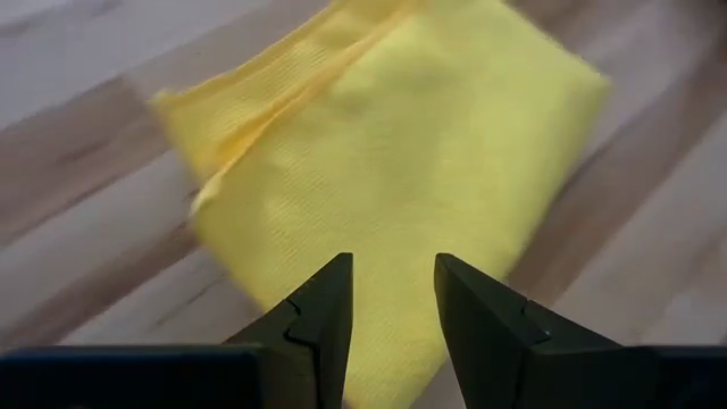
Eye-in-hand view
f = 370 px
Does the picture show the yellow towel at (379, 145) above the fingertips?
Yes
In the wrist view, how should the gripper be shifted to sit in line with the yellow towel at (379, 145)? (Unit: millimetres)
4 mm left / 22 mm up
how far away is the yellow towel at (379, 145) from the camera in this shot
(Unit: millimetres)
Approximately 184 mm
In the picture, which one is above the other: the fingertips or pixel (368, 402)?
The fingertips
